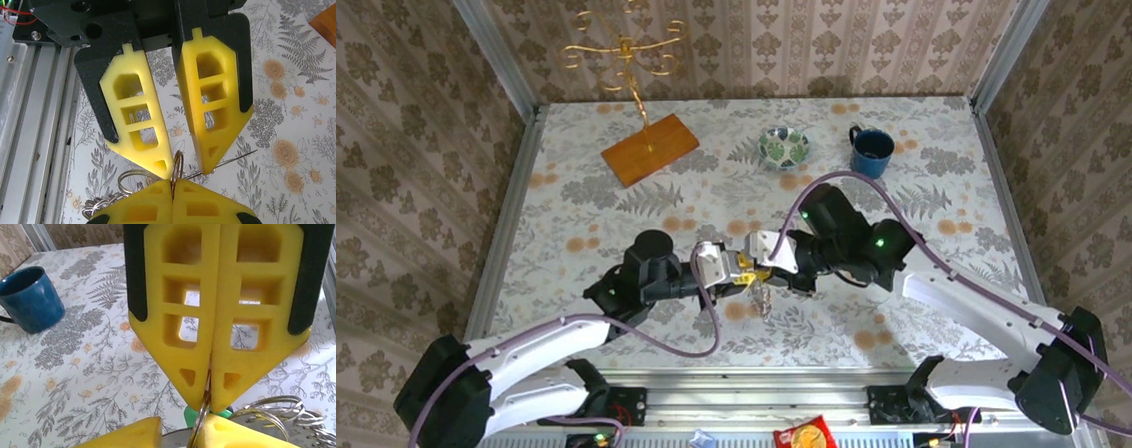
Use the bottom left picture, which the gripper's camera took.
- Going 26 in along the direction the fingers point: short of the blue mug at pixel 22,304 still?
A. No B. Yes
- A
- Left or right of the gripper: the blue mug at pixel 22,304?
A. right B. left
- B
